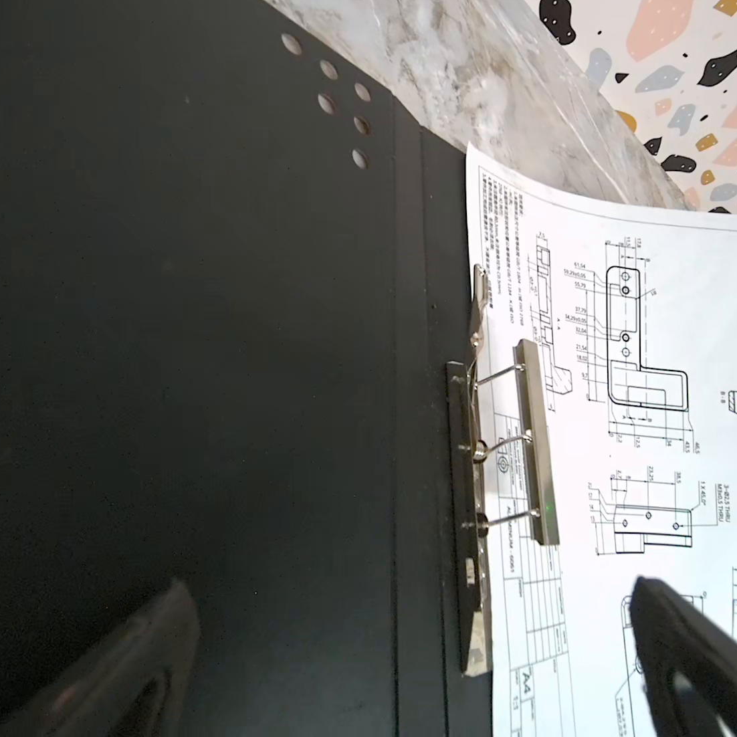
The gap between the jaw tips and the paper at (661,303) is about 23 cm.
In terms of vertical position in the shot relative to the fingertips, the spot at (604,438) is further up.
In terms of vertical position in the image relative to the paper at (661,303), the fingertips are further down.
